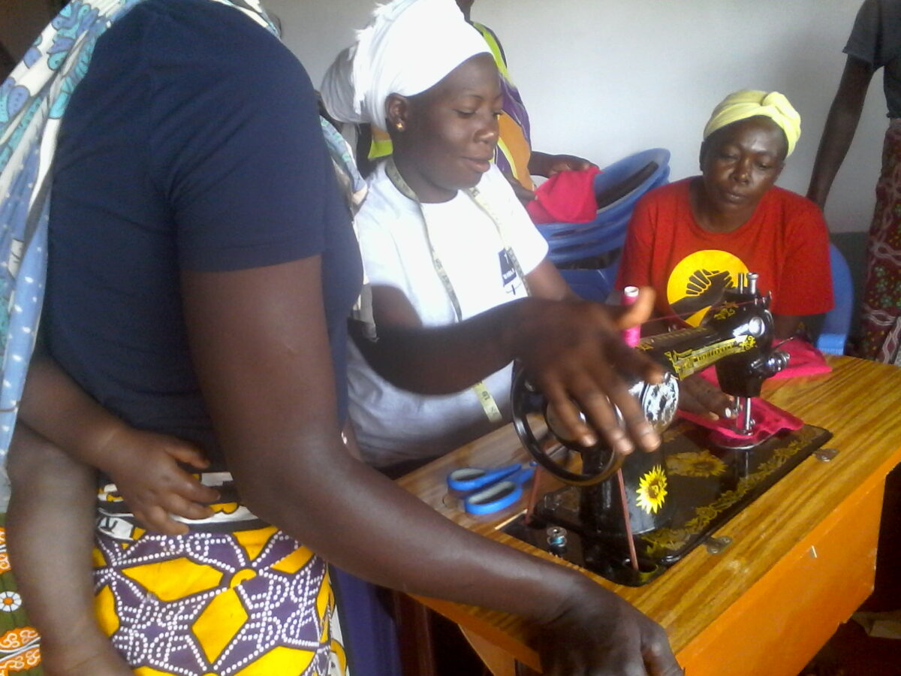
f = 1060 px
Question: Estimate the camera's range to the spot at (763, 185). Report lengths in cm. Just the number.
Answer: 188.6

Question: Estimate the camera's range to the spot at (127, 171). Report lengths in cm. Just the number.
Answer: 85.2

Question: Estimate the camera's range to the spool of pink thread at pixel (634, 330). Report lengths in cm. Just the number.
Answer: 108.1

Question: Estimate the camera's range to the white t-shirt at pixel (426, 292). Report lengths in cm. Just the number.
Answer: 151.6

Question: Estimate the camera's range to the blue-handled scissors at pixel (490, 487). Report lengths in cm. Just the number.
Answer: 128.5

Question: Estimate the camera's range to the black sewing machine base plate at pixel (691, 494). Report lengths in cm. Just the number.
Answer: 126.1

